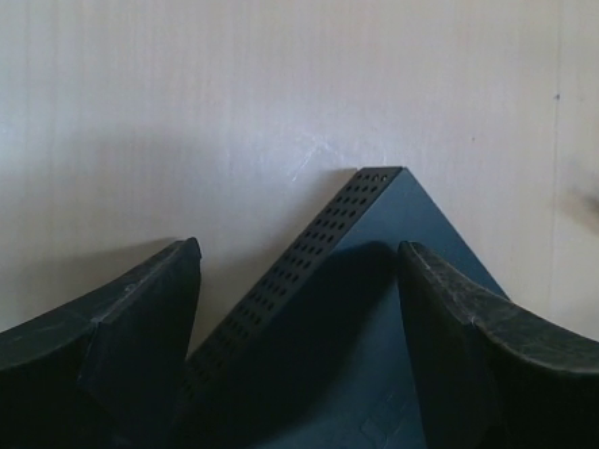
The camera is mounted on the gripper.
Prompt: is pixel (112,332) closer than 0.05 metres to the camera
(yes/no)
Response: no

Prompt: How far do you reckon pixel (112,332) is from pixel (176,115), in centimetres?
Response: 7.6 centimetres

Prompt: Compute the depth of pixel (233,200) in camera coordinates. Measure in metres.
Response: 0.159 metres

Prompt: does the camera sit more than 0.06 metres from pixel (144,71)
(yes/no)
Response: yes

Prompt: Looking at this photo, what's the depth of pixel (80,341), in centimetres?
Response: 8.2 centimetres

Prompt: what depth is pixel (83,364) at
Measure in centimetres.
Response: 8.3 centimetres

